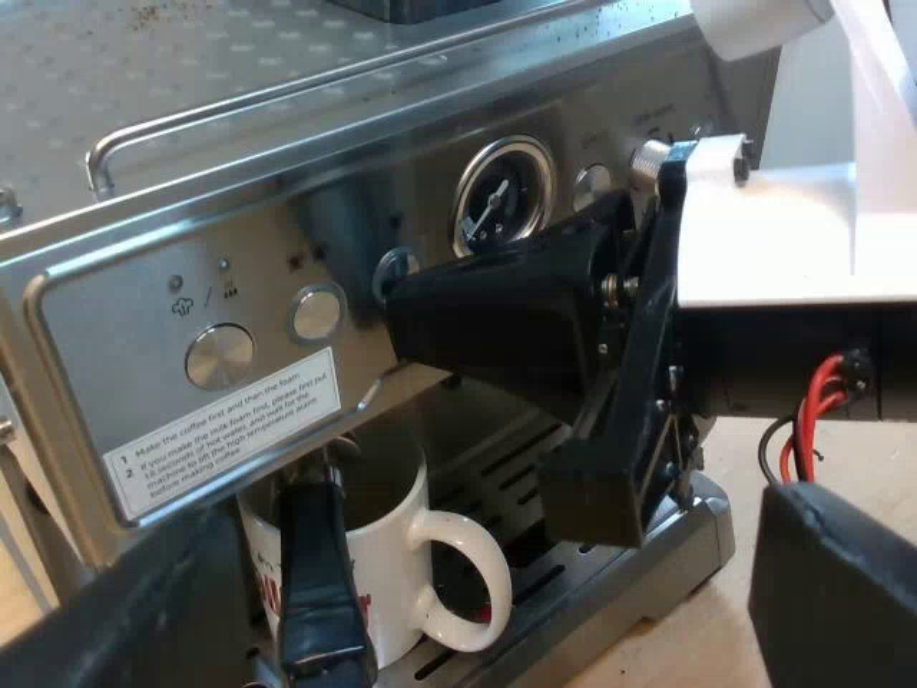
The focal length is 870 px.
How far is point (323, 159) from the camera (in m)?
0.226
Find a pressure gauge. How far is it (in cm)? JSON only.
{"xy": [505, 194], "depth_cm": 28.3}
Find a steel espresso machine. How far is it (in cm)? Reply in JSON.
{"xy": [281, 275], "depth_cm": 23.3}
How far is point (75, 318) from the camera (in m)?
0.199
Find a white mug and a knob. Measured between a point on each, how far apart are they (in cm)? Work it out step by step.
White mug: pixel (390, 548), depth ≈ 35.9 cm
Knob: pixel (221, 354), depth ≈ 23.1 cm
Offset in the image plane ≈ 8.5 cm
Depth offset = 35.9 - 23.1 = 12.8 cm
Total distance = √(offset in the image plane² + depth offset²) = √(8.5² + 12.8²) = 15.4 cm
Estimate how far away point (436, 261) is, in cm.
27.1
